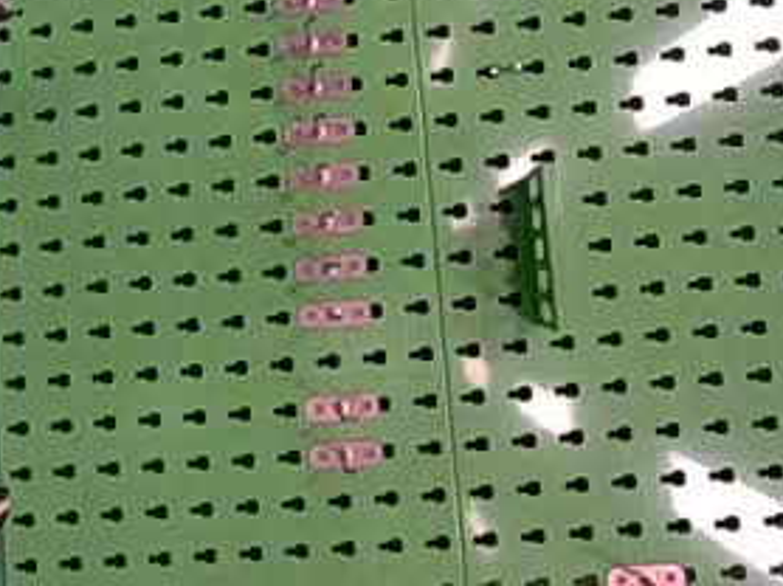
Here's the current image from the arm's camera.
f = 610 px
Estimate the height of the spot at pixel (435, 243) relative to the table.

About 0 millimetres

